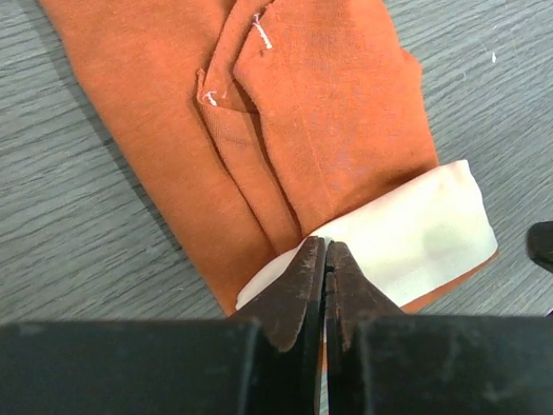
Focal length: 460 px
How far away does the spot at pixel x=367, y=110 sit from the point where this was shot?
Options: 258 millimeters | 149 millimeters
149 millimeters

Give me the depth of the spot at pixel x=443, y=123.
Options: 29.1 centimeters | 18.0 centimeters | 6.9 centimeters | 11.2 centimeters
18.0 centimeters

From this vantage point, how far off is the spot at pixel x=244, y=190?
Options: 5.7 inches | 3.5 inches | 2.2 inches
5.7 inches

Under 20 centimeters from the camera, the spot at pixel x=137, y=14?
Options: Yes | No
Yes

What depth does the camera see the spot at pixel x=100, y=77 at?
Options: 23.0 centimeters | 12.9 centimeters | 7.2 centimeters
12.9 centimeters

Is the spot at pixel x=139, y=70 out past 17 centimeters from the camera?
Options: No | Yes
No

